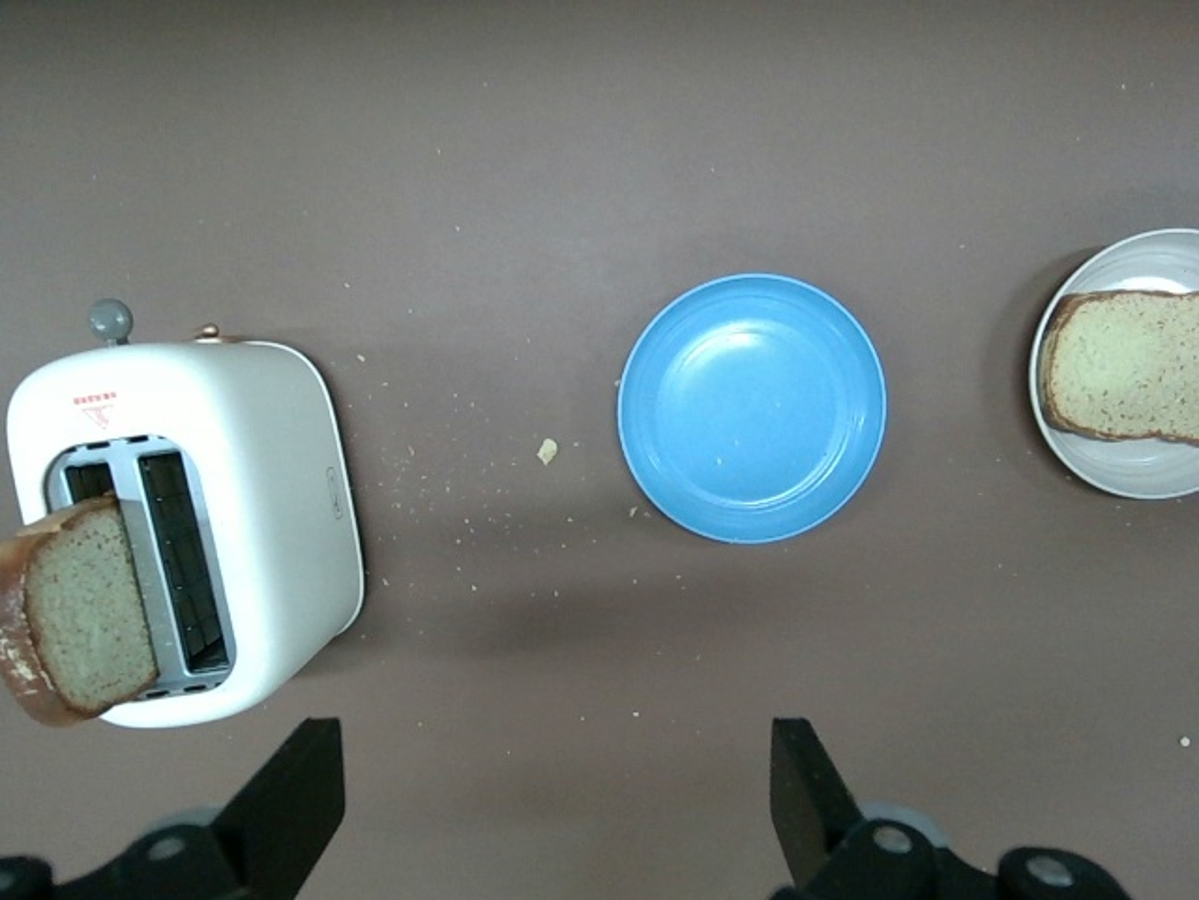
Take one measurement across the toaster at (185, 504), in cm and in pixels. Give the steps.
Physical size: about 21.3 cm
Opposite edges: (152, 344), (230, 713)
Apparent size = sqrt((230 - 152)^2 + (713 - 344)^2) = 377 px
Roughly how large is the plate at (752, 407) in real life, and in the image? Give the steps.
Physical size: about 19.9 cm
Opposite edges: (752, 274), (752, 542)
Apparent size = 542 - 274 = 268 px
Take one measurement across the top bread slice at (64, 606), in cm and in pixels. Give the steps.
Physical size: about 10.2 cm
Opposite edges: (43, 520), (91, 717)
Apparent size = sqrt((91 - 43)^2 + (717 - 520)^2) = 203 px
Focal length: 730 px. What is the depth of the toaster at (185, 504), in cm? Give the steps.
Depth = focal length * physical size / apparent size = 730 * 21.3 / 377 = 41.2 cm
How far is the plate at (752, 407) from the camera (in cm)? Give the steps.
Depth = focal length * physical size / apparent size = 730 * 19.9 / 268 = 54.2 cm
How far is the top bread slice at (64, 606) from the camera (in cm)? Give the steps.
Depth = focal length * physical size / apparent size = 730 * 10.2 / 203 = 36.7 cm
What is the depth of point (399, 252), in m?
0.54
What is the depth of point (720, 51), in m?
0.52
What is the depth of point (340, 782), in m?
0.15
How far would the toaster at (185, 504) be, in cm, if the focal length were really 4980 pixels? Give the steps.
Depth = focal length * physical size / apparent size = 4980 * 21.3 / 377 = 281.4 cm
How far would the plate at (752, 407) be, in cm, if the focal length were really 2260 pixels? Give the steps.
Depth = focal length * physical size / apparent size = 2260 * 19.9 / 268 = 167.8 cm
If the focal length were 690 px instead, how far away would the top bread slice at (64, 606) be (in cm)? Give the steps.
Depth = focal length * physical size / apparent size = 690 * 10.2 / 203 = 34.7 cm
